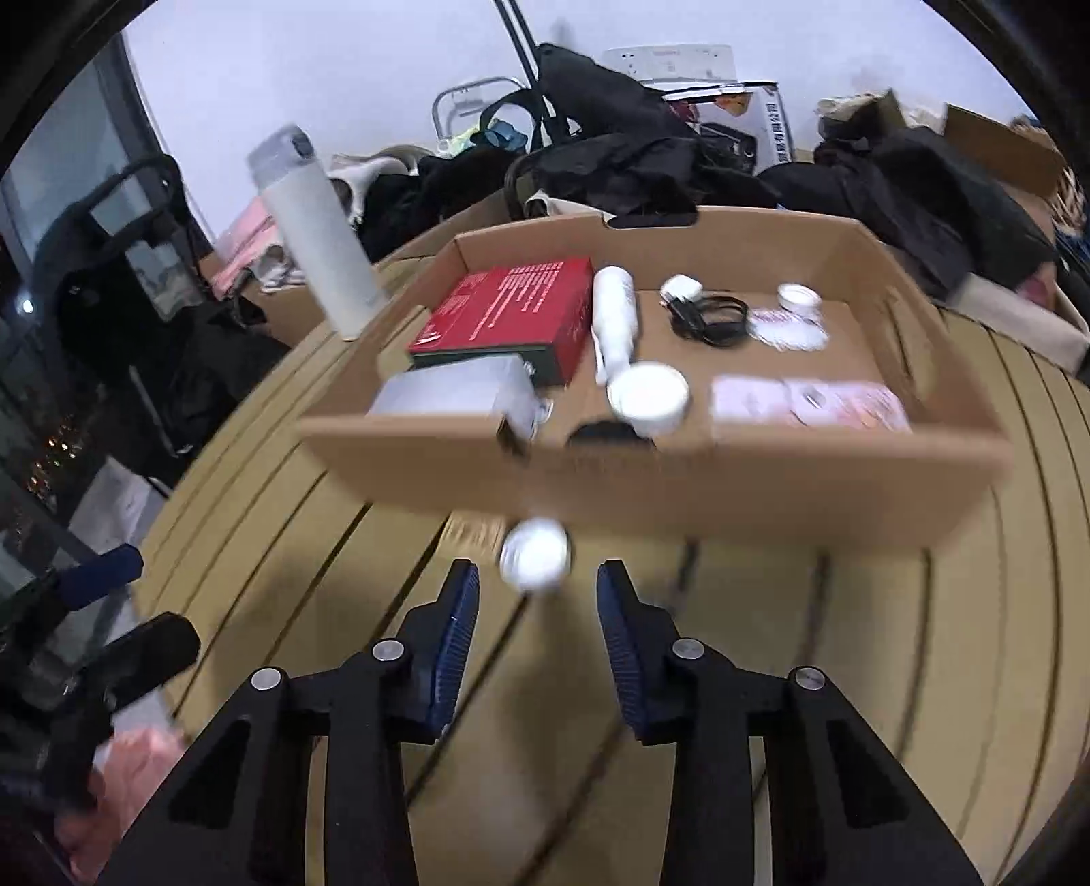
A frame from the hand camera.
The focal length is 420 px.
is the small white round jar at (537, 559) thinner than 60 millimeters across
yes
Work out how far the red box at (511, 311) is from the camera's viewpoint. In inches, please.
approximately 9.8 inches
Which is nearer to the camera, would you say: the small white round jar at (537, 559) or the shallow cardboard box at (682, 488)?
the shallow cardboard box
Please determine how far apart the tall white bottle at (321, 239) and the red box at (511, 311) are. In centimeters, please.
approximately 20.8 centimeters
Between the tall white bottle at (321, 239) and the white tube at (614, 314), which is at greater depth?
the tall white bottle
